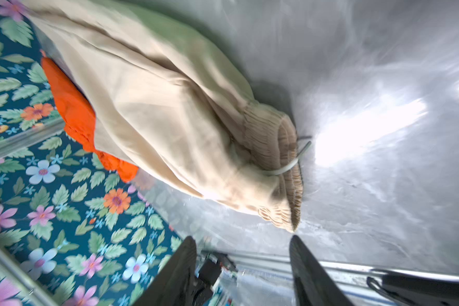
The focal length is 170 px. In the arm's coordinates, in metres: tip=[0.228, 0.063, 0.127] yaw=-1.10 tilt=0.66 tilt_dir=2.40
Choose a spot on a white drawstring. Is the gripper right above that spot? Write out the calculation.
White drawstring: at (285, 168)
Spot straight below the gripper: (308, 136)
Gap right in the image ≈ -0.006 m
Gap up in the image ≈ -0.021 m
Image right, in the arm's axes = (cos(yaw), sin(yaw)) = (cos(-1.10), sin(-1.10)) = (0.454, -0.891)
Image up, in the arm's axes = (-sin(yaw), cos(yaw)) = (0.891, 0.454)
Move = gap right × image right + gap up × image up = -0.006 × (0.454, -0.891) + (-0.021) × (0.891, 0.454) = (-0.021, -0.004) m
New position = tip + move = (0.228, 0.063) + (-0.021, -0.004) = (0.207, 0.059) m
Length of the move = √((-0.021)² + (-0.004)²) = 0.021 m
Lined up (within 0.02 m)? 0.021 ≥ 0.02, so no
